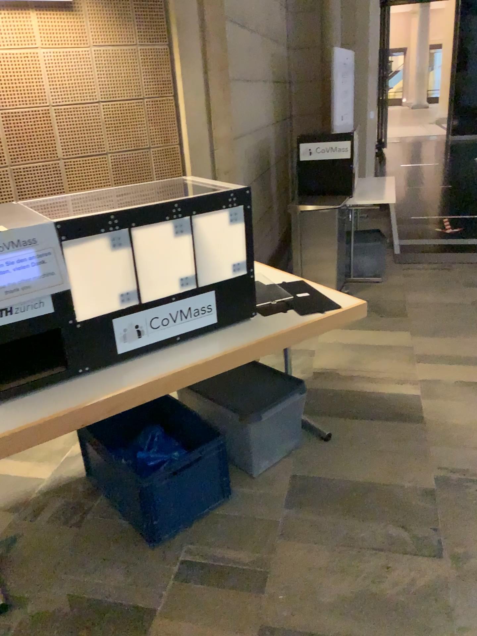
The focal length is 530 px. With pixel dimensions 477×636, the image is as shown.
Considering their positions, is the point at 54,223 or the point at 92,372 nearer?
the point at 54,223

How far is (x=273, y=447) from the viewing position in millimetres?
2393

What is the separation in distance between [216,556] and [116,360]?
81cm

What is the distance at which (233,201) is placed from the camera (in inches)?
74.3

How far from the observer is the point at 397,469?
7.58ft

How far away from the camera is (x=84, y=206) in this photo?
1.82m

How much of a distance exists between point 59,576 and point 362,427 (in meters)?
1.50

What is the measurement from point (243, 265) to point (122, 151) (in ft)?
4.10

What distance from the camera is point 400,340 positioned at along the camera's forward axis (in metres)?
3.46

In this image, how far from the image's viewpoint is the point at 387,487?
221cm

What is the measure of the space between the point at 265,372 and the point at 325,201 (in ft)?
7.42

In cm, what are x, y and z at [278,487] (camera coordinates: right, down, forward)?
(17, 75, 226)

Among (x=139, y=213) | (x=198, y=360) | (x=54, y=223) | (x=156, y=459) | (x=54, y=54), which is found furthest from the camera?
(x=54, y=54)

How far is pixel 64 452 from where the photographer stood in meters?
2.56

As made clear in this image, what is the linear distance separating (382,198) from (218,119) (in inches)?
81.4

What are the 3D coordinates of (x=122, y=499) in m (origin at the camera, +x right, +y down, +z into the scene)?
(-0.47, 0.76, 2.14)

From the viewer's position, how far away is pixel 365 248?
4.70 m

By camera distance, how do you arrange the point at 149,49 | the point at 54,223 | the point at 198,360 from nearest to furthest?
1. the point at 54,223
2. the point at 198,360
3. the point at 149,49

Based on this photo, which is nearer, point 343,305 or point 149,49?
point 343,305

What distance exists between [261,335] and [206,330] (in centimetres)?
21

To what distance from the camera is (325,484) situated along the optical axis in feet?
7.39

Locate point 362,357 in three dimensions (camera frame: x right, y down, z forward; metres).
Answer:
(0.77, 0.29, 3.26)

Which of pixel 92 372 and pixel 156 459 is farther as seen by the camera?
pixel 156 459
